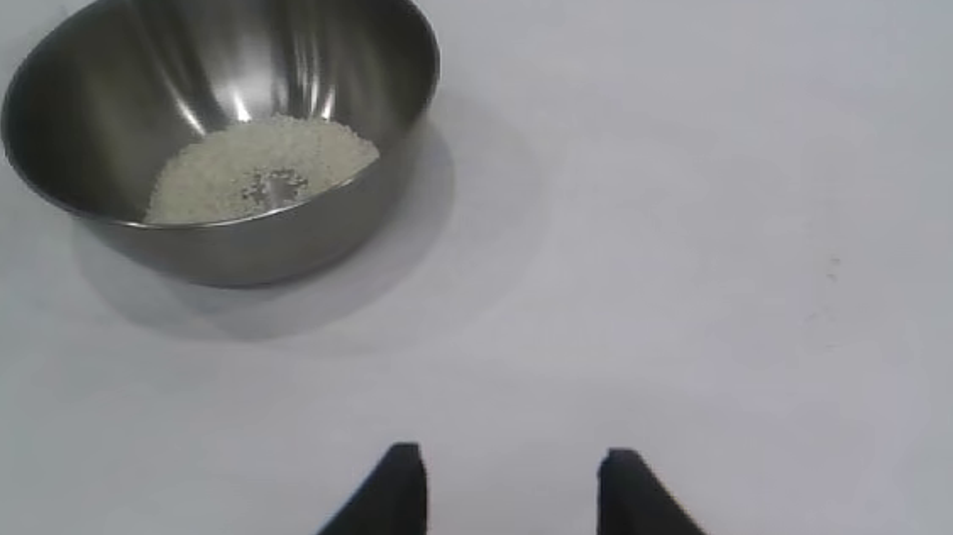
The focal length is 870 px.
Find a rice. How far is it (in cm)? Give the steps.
Pixel: (261, 170)
Edges: (153, 189), (372, 145)
Size in pixels = √((372 − 153)² + (189 − 145)²) = 223 px
True size ≈ 12.0 cm
Depth = focal length × true size / size in pixels = 870 × 12.0 / 223 = 46.8 cm
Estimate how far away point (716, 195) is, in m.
0.470
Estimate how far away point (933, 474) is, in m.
0.358
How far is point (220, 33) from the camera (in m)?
0.500
